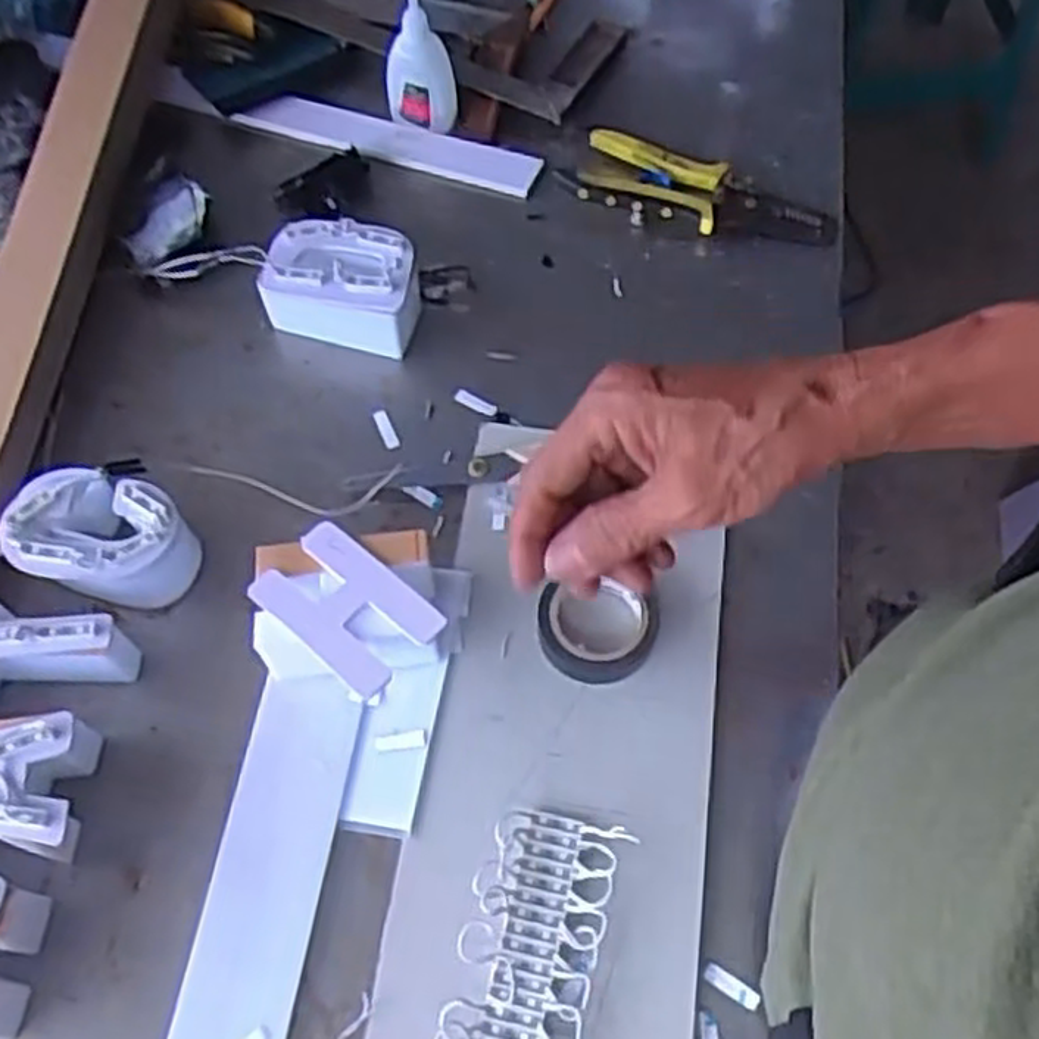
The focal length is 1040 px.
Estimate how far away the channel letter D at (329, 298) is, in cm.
60.3
